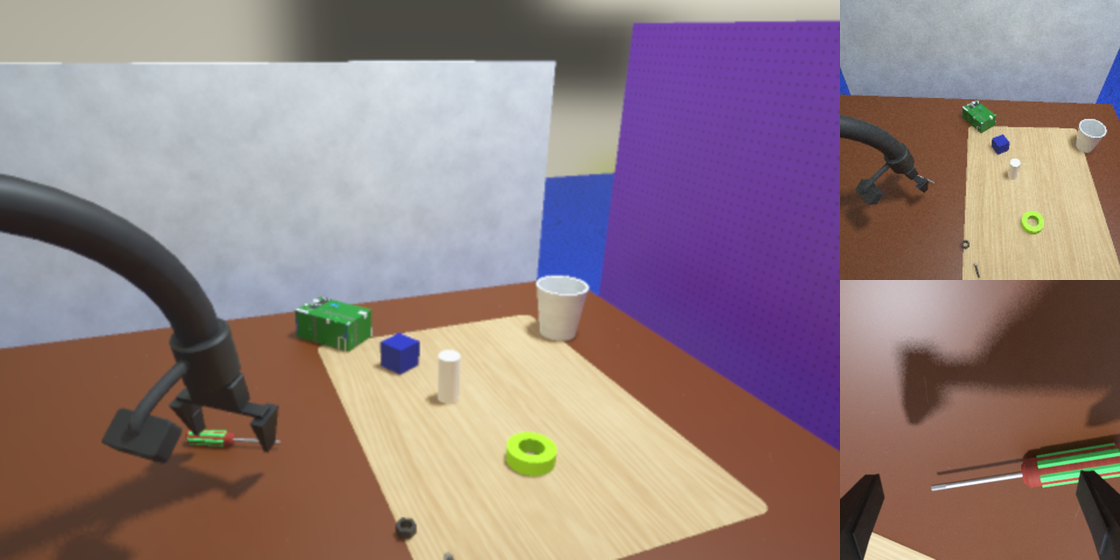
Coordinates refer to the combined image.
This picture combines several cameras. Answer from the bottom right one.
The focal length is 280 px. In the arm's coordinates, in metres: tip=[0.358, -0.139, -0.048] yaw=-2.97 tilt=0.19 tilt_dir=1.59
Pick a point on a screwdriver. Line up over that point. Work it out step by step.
Screwdriver: pixel (1061, 467)
Where the gripper would land: (981, 429)
Error right in the image ≈ 0.045 m
Error up in the image ≈ -0.016 m
Image right, in the arm's axes = (cos(yaw), sin(yaw)) = (cos(-2.97), sin(-2.97)) = (-0.985, -0.171)
Image up, in the arm's axes = (-sin(yaw), cos(yaw)) = (0.171, -0.985)
Move = error right × image right + error up × image up = 0.045 × (-0.985, -0.171) + (-0.016) × (0.171, -0.985) = (-0.047, 0.008) m
New position = tip + move = (0.358, -0.139) + (-0.047, 0.008) = (0.311, -0.131) m
Length of the move = √((-0.047)² + 0.008²) = 0.048 m
Lined up already (within 0.02 m)? 0.048 ≥ 0.02, so no
